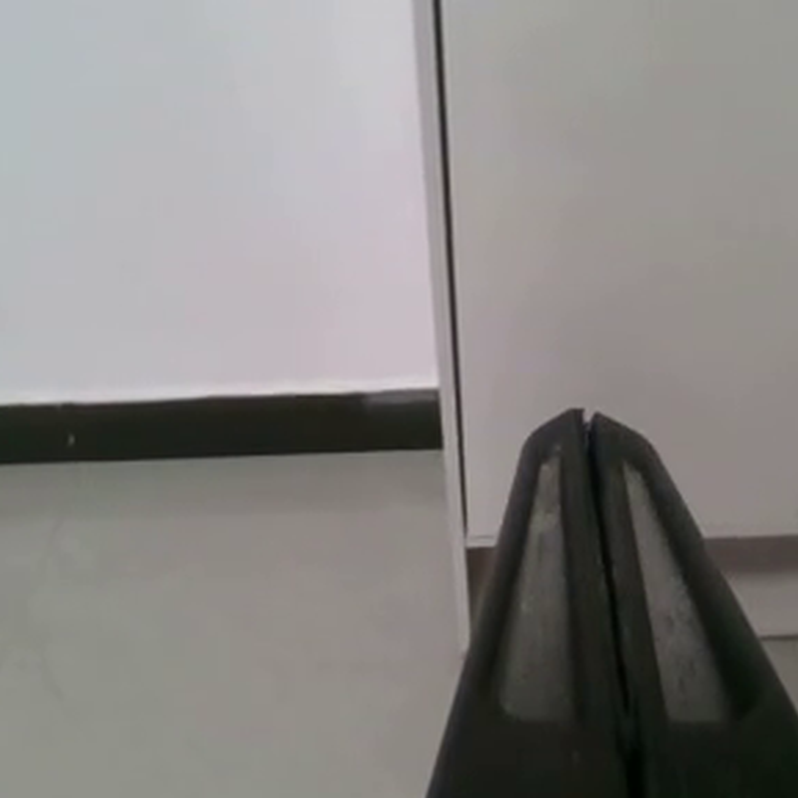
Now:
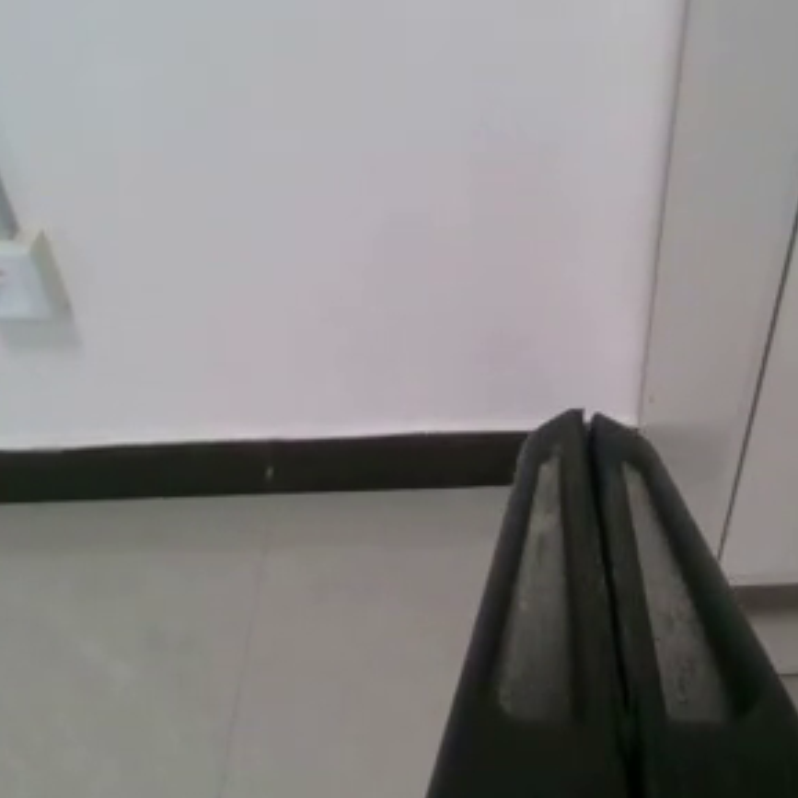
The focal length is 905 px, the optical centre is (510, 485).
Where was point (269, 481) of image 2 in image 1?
[63, 447]
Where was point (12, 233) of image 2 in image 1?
out of view
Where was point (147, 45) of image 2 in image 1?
out of view
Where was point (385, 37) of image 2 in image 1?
out of view
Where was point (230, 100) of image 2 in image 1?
out of view
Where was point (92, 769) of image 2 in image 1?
out of view
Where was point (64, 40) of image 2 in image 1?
out of view
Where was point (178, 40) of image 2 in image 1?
out of view
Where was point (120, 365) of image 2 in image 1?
out of view
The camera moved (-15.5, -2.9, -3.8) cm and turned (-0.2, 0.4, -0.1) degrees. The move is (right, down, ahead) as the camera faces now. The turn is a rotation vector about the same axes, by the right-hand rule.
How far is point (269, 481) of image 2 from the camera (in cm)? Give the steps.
In image 1: (63, 447)
Lens distortion: small
Without the rotation = (63, 447) rotated by (0.2, -0.4, 0.1) degrees = (55, 443)
Parallax in x = 55 - 269 = -214 px
Pixels from centre = 55 - 510 = -455 px
Depth = (focal length * move right - pixels from centre * move ahead) / parallax = (905 * (-15.5) - (-455) * (-3.8)) / (-214) = (-14027.5 - 1729) / (-214) = -15756.5 / (-214) = 73.6 cm
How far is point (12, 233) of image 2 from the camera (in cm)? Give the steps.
In image 1: out of view, so can't triangulate
Depth: about 58.5 cm
